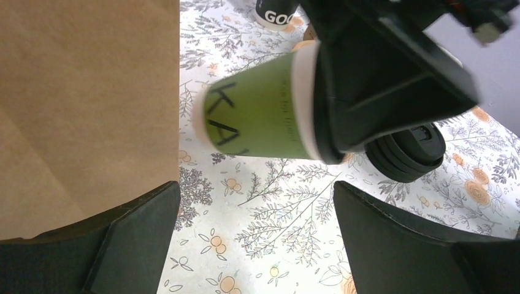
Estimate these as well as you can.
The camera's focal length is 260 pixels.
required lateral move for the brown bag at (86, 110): Left
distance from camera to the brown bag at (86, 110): 100 millimetres
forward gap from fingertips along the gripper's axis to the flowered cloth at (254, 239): 13 millimetres
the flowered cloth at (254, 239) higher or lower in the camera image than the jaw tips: Lower
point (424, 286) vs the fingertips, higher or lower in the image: Lower
